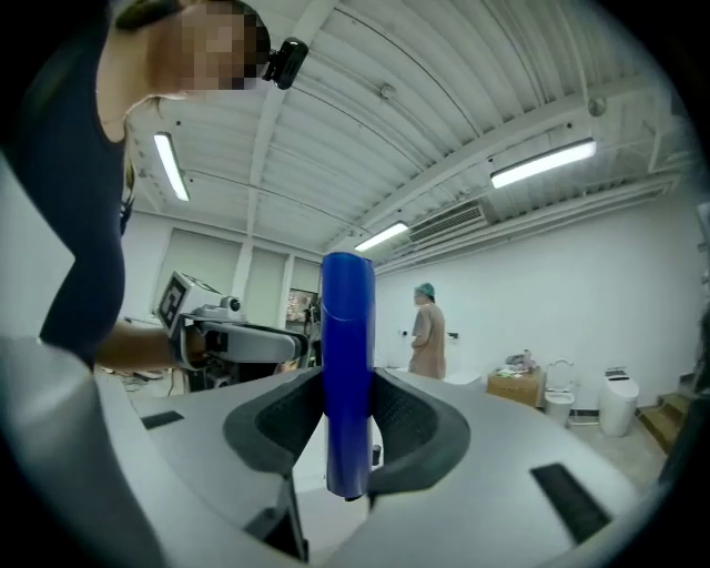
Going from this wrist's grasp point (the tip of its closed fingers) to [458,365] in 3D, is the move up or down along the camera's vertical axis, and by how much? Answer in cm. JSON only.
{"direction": "down", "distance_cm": 125.6}

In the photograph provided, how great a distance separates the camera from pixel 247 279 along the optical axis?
3149mm

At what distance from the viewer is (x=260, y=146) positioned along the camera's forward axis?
4.155 feet

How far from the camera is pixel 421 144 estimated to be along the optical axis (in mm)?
1349

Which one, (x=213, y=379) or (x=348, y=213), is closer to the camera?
(x=213, y=379)

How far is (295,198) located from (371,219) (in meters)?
1.186

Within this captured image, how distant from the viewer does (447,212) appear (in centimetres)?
228.2

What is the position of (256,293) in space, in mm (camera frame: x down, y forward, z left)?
(134, 3209, 1955)

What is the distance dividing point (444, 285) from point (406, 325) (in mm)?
1177

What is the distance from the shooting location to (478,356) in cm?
214.8

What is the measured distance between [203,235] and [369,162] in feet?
11.138

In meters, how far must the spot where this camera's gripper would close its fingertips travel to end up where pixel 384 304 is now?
4.235

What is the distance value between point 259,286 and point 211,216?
1.710 metres

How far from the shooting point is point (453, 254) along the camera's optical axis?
2.856 m

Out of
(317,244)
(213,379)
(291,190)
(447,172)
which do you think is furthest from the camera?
(317,244)

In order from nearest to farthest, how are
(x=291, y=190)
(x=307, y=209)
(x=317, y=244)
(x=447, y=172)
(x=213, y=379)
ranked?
(x=213, y=379) → (x=447, y=172) → (x=291, y=190) → (x=307, y=209) → (x=317, y=244)

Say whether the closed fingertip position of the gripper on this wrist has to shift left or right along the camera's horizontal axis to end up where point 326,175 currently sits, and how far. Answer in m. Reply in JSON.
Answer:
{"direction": "left", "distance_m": 0.307}

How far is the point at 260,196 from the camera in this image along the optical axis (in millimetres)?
2241

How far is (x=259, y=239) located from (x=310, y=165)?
216.9cm

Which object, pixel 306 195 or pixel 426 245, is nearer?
pixel 306 195

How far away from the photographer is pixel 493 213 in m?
2.064

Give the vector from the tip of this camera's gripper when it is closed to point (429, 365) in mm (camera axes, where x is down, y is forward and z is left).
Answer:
(630, 1203, -687)

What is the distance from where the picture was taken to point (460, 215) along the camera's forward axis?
6.722ft

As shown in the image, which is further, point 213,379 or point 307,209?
point 307,209

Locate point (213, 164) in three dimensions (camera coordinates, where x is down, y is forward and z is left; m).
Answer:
(-1.599, 1.533, 1.803)

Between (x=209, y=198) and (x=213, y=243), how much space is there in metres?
1.005

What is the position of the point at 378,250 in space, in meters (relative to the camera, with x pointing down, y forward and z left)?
(-0.850, 3.806, -0.628)
